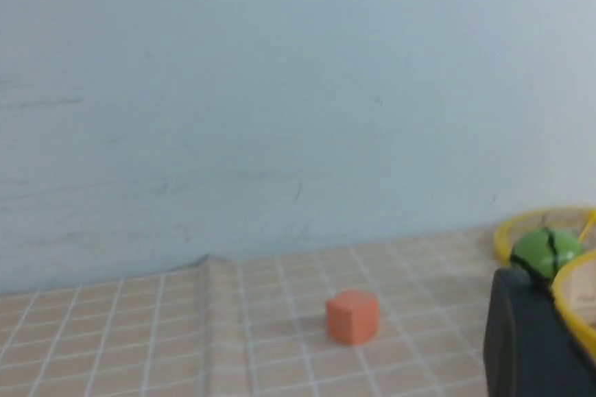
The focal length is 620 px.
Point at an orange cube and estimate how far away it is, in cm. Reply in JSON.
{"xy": [353, 317], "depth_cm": 47.5}
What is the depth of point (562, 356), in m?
0.083
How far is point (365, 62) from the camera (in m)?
0.629
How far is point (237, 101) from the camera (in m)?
0.613
